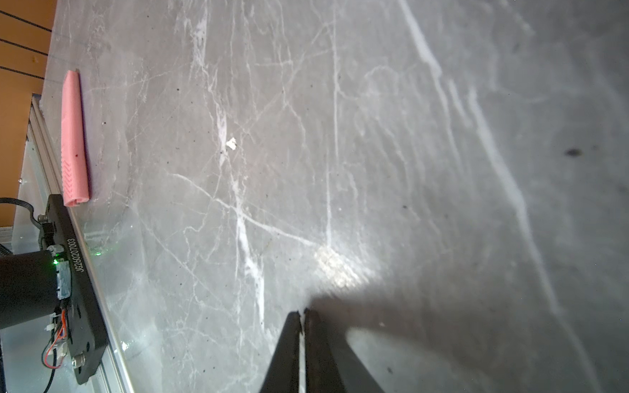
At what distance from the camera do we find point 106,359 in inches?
8.48

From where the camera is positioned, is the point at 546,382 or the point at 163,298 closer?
the point at 546,382

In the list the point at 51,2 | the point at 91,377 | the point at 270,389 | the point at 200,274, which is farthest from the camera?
the point at 51,2

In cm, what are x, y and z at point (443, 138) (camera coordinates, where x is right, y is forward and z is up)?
(3.9, 7.5, 1.7)

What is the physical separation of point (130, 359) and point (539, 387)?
0.246 metres

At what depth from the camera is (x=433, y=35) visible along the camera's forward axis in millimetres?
75

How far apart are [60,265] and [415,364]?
329 mm

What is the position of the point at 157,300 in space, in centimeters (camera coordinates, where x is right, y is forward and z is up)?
(-10.9, 16.4, -6.7)

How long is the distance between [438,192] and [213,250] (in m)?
0.113

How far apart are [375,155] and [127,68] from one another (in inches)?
8.53

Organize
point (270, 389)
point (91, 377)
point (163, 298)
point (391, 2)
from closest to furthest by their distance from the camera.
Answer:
point (270, 389) < point (391, 2) < point (163, 298) < point (91, 377)

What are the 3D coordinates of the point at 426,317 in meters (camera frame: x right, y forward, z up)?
(0.035, 0.079, -0.035)

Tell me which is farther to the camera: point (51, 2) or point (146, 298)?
point (51, 2)

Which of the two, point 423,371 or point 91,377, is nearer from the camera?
point 423,371

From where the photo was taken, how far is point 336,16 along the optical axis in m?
0.091

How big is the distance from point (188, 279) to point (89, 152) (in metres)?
0.195

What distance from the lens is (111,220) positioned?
0.204 metres

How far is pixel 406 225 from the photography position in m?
0.081

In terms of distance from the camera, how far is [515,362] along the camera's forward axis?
69 millimetres

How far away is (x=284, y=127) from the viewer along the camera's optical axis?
0.105 meters

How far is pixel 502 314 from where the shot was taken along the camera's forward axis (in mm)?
69

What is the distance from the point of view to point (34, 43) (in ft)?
1.080

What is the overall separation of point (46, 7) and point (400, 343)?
1.839ft
